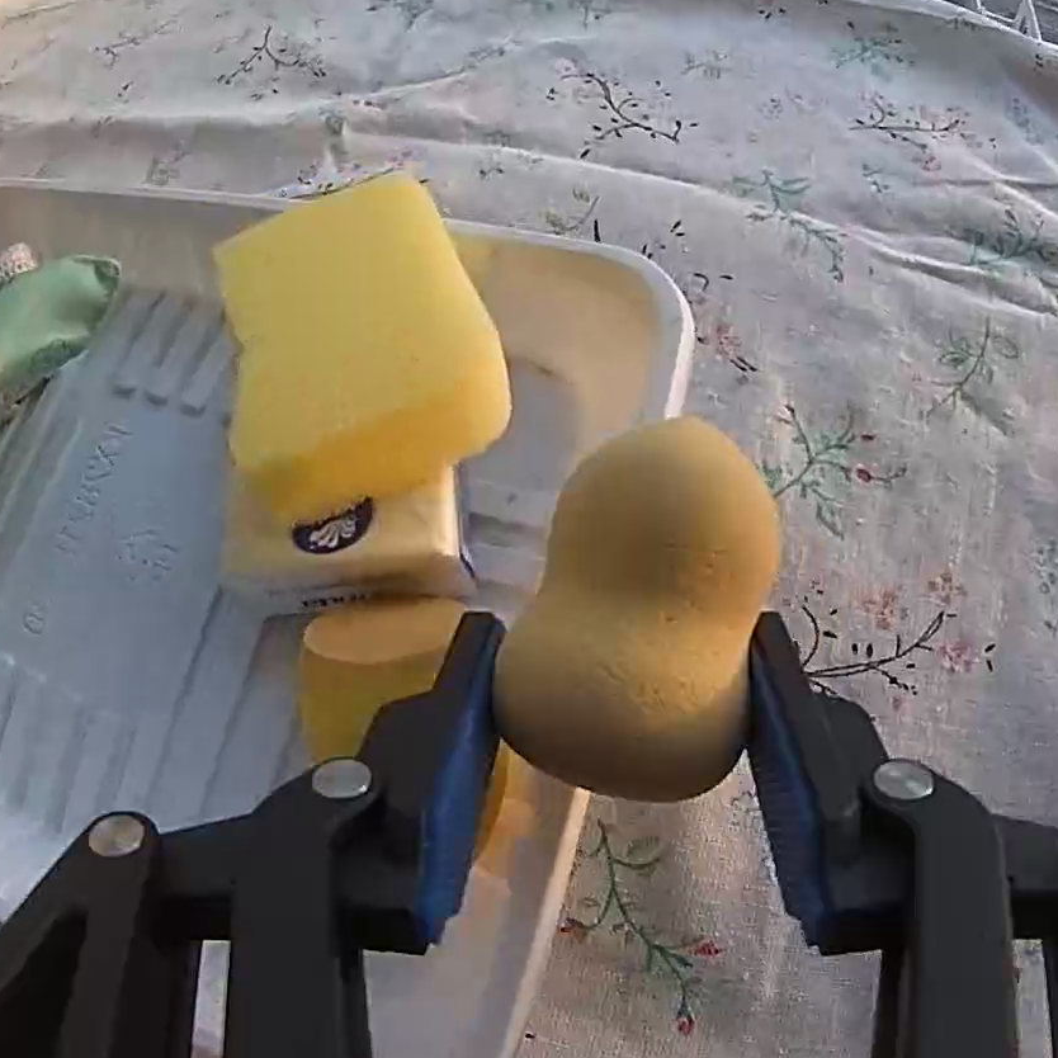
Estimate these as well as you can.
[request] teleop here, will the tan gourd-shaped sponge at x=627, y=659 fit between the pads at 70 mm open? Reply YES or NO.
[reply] YES.
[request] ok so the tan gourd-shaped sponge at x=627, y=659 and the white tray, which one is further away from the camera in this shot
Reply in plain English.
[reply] Looks like the white tray.
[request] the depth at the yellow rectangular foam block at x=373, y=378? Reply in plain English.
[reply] 141 mm, roughly.
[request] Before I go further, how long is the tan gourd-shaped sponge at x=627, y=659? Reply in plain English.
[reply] It comes to about 54 mm.
